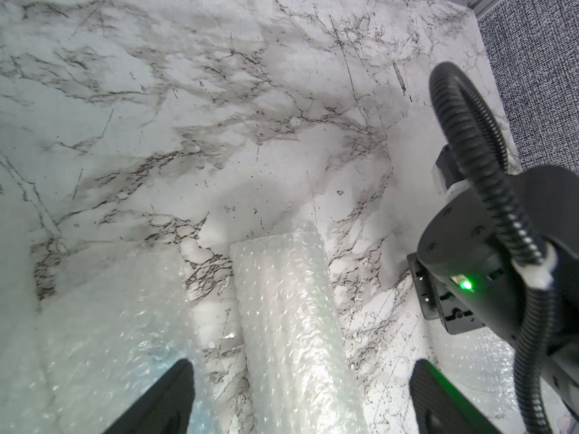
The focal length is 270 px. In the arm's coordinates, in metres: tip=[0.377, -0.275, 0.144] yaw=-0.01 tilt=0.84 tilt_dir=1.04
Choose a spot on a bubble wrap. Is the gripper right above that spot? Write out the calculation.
Bubble wrap: at (306, 401)
Going straight down, the gripper lands at: (214, 326)
Offset right in the picture ≈ 0.042 m
Offset up in the picture ≈ -0.036 m
Picture right, in the arm's axes = (cos(yaw), sin(yaw)) = (cos(-0.01), sin(-0.01)) = (1.000, -0.010)
Picture up, in the arm's axes = (-sin(yaw), cos(yaw)) = (0.010, 1.000)
Move = offset right * picture right + offset up * picture up = 0.042 * (1.000, -0.010) + (-0.036) * (0.010, 1.000) = (0.042, -0.036) m
New position = tip + move = (0.377, -0.275) + (0.042, -0.036) = (0.419, -0.311) m
Length of the move = sqrt(0.042^2 + (-0.036)^2) = 0.055 m
Lined up (within 0.02 m)? 0.055 >= 0.02, so no
